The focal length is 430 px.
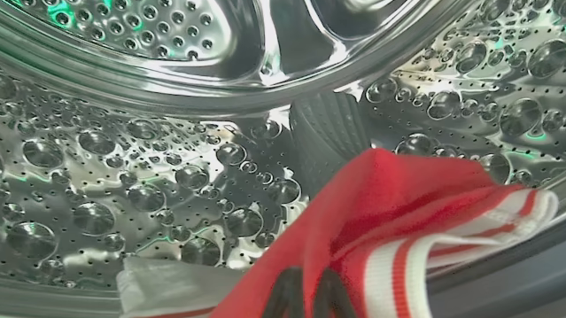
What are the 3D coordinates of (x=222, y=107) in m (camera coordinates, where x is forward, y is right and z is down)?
(0.409, -0.053, -0.046)

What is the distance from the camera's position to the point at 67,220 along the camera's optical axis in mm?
293

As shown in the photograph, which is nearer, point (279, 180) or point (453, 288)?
point (453, 288)

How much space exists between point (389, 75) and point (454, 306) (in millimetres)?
265

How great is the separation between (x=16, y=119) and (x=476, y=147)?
333 mm

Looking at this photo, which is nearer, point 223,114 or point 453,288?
point 453,288

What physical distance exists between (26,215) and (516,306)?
284 millimetres

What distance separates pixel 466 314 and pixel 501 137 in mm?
176

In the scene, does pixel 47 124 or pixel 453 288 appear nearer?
pixel 453 288

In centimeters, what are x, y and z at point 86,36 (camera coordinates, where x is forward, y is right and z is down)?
(38.4, -16.2, -10.0)

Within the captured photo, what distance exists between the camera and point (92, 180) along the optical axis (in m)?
0.326

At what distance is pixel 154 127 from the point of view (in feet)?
1.256

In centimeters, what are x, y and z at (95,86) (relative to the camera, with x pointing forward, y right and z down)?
(38.8, -15.8, -6.1)

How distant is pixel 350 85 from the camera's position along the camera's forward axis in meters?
0.399

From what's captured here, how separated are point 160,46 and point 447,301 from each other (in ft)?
1.065

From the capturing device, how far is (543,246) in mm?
149

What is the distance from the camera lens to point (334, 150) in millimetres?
325

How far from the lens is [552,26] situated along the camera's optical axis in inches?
11.62

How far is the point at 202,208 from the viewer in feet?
1.092

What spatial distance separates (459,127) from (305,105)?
12.2 centimetres

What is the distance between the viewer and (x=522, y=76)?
300mm
